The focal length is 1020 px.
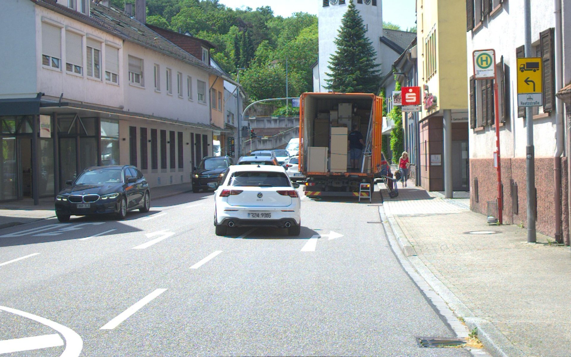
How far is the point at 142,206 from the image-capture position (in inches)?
1138

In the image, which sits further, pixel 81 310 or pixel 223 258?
pixel 223 258

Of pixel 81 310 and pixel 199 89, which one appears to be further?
pixel 199 89

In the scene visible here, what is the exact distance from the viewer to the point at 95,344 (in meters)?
8.44

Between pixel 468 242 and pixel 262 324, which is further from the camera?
pixel 468 242

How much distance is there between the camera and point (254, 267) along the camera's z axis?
49.2ft

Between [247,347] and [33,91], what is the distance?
27918 millimetres

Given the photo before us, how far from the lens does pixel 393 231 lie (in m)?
22.6

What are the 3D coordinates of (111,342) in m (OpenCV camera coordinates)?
(-1.48, 1.43, 8.73)

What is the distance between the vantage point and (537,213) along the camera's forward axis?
776 inches

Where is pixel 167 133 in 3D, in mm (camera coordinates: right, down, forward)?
(-5851, -2056, 51239)

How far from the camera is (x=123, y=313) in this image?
1022cm

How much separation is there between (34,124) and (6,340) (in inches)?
1208

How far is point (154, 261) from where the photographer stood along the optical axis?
15680mm

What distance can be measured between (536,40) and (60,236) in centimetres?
1080

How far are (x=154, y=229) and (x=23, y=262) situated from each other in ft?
22.7

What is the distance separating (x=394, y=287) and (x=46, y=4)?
24942 millimetres

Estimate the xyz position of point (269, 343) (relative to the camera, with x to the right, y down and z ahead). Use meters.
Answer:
(-0.12, 1.40, 8.51)

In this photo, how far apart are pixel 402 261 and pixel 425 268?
1325 mm

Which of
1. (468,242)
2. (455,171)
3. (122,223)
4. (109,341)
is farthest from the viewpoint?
(455,171)

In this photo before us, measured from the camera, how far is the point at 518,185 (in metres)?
21.7

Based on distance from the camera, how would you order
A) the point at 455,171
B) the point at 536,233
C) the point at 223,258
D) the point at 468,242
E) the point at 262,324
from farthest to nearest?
the point at 455,171 → the point at 536,233 → the point at 468,242 → the point at 223,258 → the point at 262,324

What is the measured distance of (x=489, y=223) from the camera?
75.0 ft
